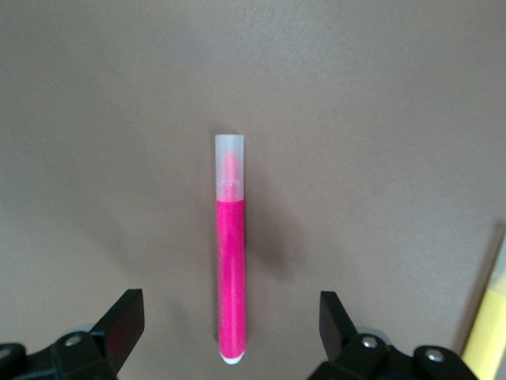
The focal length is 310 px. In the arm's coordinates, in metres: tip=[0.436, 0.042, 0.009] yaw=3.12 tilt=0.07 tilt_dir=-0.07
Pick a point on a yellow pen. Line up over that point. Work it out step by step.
Yellow pen: at (484, 350)
Going straight down, the gripper lands at: (236, 294)
Error right in the picture ≈ 0.141 m
Error up in the picture ≈ -0.034 m
Picture right, in the arm's axes = (cos(yaw), sin(yaw)) = (cos(3.12), sin(3.12)) = (-1.000, 0.022)
Picture up, in the arm's axes = (-sin(yaw), cos(yaw)) = (-0.022, -1.000)
Move = error right * picture right + error up * picture up = 0.141 * (-1.000, 0.022) + (-0.034) * (-0.022, -1.000) = (-0.140, 0.037) m
Goal = tip + move = (0.436, 0.042) + (-0.140, 0.037) = (0.296, 0.079) m
Length of the move = sqrt((-0.140)^2 + 0.037^2) = 0.145 m
Lined up already (within 0.02 m)? 0.145 >= 0.02, so no
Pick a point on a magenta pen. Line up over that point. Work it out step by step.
Magenta pen: at (231, 265)
Going straight down, the gripper lands at: (236, 294)
Error right in the picture ≈ -0.002 m
Error up in the picture ≈ 0.017 m
Picture right, in the arm's axes = (cos(yaw), sin(yaw)) = (cos(3.12), sin(3.12)) = (-1.000, 0.022)
Picture up, in the arm's axes = (-sin(yaw), cos(yaw)) = (-0.022, -1.000)
Move = error right * picture right + error up * picture up = -0.002 * (-1.000, 0.022) + 0.017 * (-0.022, -1.000) = (0.002, -0.017) m
Goal = tip + move = (0.436, 0.042) + (0.002, -0.017) = (0.438, 0.025) m
Length of the move = sqrt(0.002^2 + (-0.017)^2) = 0.017 m
Lined up already (within 0.02 m)? 0.017 < 0.02, so yes
